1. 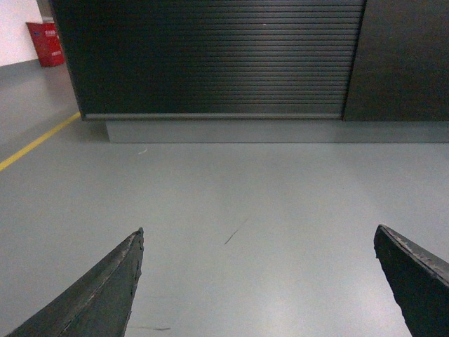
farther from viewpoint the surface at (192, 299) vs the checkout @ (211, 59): checkout @ (211, 59)
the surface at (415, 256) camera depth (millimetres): 78
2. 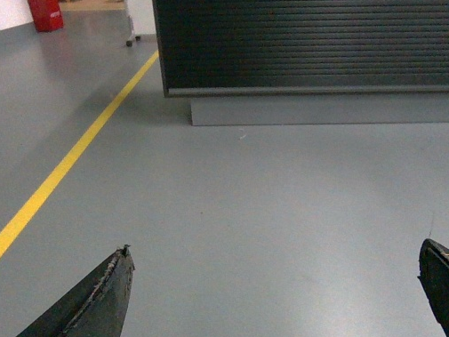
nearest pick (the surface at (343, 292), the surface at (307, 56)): surface at (343, 292)
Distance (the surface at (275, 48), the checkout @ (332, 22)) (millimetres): 223
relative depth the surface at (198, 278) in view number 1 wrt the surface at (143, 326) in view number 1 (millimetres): 125
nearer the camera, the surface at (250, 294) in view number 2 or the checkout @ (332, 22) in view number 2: surface at (250, 294) in view number 2
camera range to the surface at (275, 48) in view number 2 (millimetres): 1318
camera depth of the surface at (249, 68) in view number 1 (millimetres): 1302
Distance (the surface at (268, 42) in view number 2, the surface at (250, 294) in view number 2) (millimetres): 911
